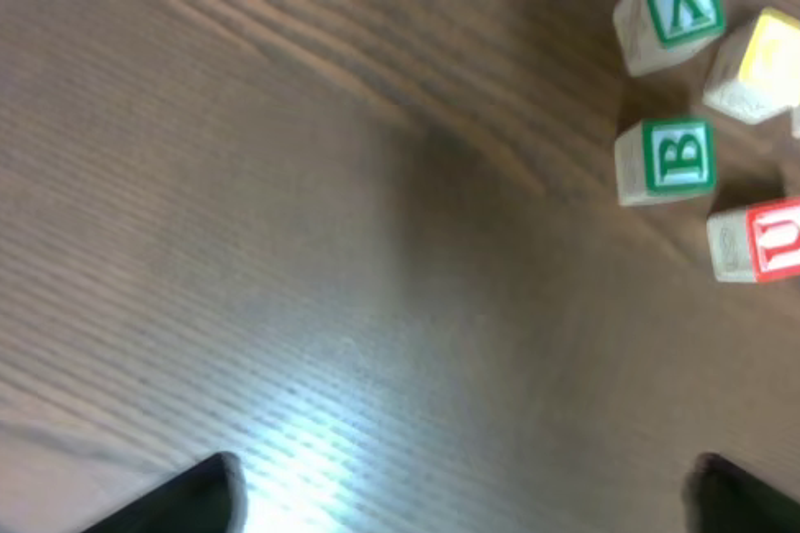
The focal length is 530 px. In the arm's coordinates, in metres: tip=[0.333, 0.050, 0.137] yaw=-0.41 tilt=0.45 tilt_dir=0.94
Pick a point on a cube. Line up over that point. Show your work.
Cube: pixel (764, 63)
Where the gripper would land: (423, 364)
Offset right in the image ≈ 0.138 m
Offset up in the image ≈ 0.130 m
Image right, in the arm's axes = (cos(yaw), sin(yaw)) = (cos(-0.41), sin(-0.41)) = (0.917, -0.399)
Image up, in the arm's axes = (-sin(yaw), cos(yaw)) = (0.399, 0.917)
Move = offset right × image right + offset up × image up = 0.138 × (0.917, -0.399) + 0.130 × (0.399, 0.917) = (0.178, 0.064) m
New position = tip + move = (0.333, 0.050) + (0.178, 0.064) = (0.511, 0.114) m
Length of the move = √(0.178² + 0.064²) = 0.189 m
Lined up already (within 0.02 m)? 0.189 ≥ 0.02, so no
